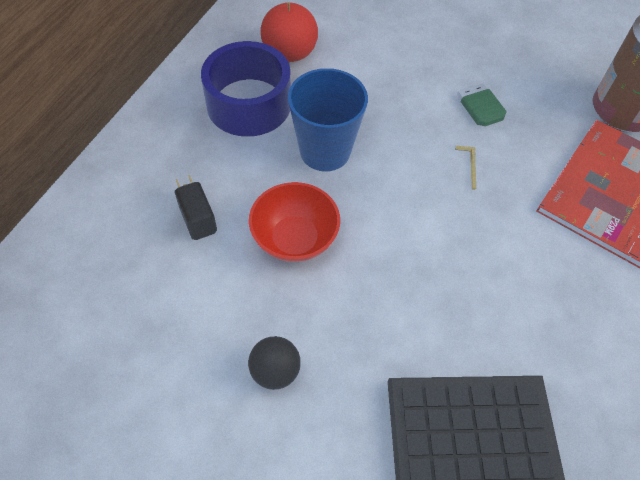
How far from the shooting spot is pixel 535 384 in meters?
0.520

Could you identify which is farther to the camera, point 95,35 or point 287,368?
point 95,35

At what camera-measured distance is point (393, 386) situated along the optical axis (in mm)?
515

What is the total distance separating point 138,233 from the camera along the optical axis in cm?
60.2

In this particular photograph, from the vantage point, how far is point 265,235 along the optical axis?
593 mm

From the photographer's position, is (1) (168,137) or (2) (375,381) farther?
(1) (168,137)

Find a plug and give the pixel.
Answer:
(482, 105)

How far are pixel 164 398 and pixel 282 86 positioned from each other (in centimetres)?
32.7

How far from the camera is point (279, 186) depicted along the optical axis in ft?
1.954

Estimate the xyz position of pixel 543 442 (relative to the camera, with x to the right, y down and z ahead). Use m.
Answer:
(0.176, 0.160, 0.492)

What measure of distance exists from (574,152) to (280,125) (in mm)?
312

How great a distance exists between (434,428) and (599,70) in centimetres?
48.5

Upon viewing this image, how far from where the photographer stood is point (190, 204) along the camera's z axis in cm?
57.9

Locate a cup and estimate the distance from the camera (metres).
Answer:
(327,107), 0.644 metres

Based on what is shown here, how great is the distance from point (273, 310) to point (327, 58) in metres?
0.328

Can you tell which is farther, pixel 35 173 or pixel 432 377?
pixel 35 173

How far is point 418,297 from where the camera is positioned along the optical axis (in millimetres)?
574

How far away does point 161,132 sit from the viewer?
66.8 cm

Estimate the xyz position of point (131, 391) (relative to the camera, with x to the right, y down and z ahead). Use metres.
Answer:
(-0.157, 0.127, 0.522)
